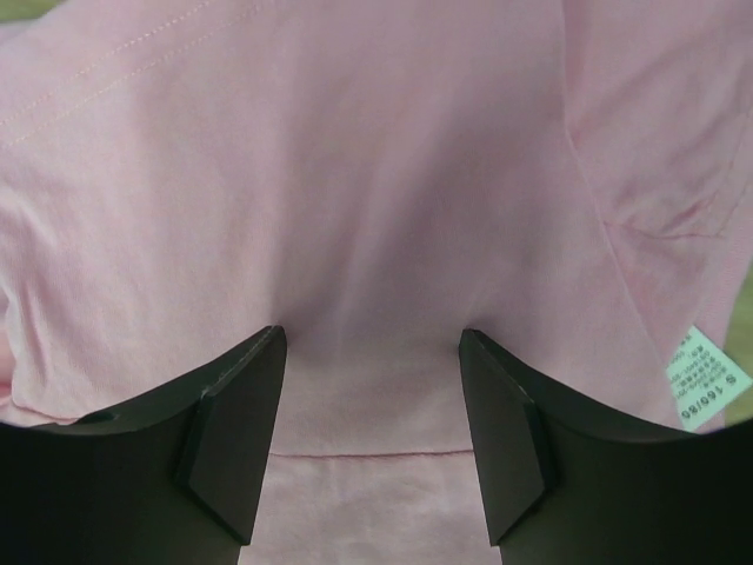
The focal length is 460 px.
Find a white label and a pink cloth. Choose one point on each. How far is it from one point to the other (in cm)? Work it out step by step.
White label: at (707, 379), depth ≈ 15.6 cm
Pink cloth: at (378, 179), depth ≈ 14.7 cm
Gap across the image ≈ 13.1 cm
Depth gap = 15.6 - 14.7 = 0.9 cm
Distance = sqrt(gap across the image^2 + depth gap^2) = sqrt(13.1^2 + 0.9^2) = 13.1 cm
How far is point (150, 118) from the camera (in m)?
0.149
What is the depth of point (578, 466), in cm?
6.3
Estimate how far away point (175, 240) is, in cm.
15.8
